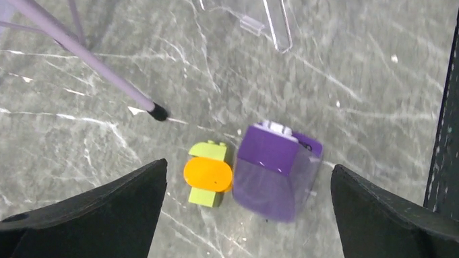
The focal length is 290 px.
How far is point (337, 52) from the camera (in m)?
0.424
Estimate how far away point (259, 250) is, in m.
0.369
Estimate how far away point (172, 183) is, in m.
0.400
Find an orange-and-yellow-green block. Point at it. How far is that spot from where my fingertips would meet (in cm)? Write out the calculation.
Where the fingertips would meet: at (248, 168), depth ≈ 14.9 cm
Orange-and-yellow-green block: at (207, 173), depth ≈ 36.6 cm
Ahead = object depth − fingertip depth = 36.6 − 14.9 = 21.7 cm
Right of the fingertips ≈ -6.0 cm
Down from the fingertips ≈ 3.1 cm
Straight-line distance = √(ahead² + right² + down²) = √(21.7² + (-6.0)² + 3.1²) = 22.7 cm
